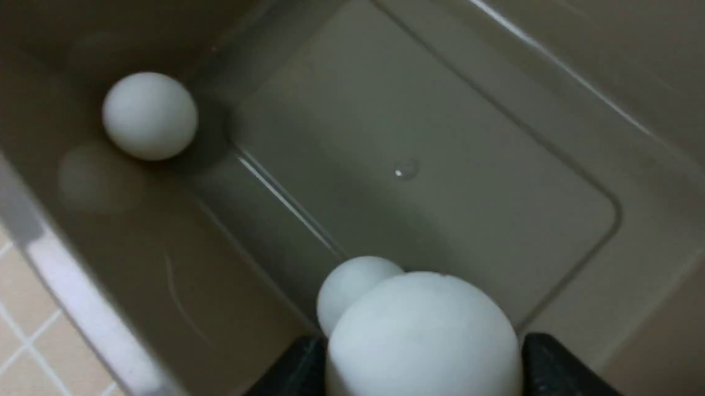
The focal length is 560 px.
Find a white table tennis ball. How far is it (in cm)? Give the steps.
Position in the image: (148, 109)
Opposite edges: (119, 147), (181, 84)
Size in pixels = √((181 - 119)² + (147 - 84)²) = 88 px
Real size ≈ 3.9 cm
Depth = focal length × real size / size in pixels = 560 × 3.9 / 88 = 24.8 cm
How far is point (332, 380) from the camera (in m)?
0.107
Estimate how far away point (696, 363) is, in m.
0.182
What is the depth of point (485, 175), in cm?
24.9
